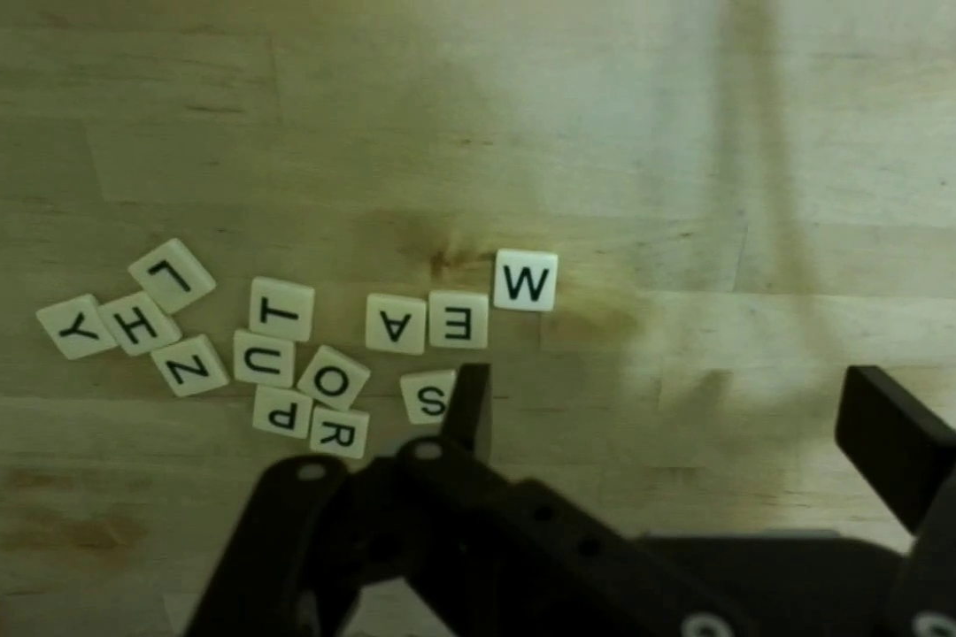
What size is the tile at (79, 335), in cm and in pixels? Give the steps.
Physical span ≈ 1.8 cm
Opposite edges: (64, 302), (88, 355)
Apparent span = sqrt((88 - 64)^2 + (355 - 302)^2) = 58 px
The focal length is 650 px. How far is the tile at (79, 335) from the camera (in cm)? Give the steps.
Distance from the camera = focal length * physical span / apparent span = 650 * 1.8 / 58 = 20.2 cm
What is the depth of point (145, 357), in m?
0.216
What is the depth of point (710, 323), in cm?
21.1
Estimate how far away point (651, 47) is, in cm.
17.4
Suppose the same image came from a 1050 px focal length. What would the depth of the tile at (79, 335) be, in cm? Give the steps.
Distance from the camera = focal length * physical span / apparent span = 1050 * 1.8 / 58 = 32.6 cm
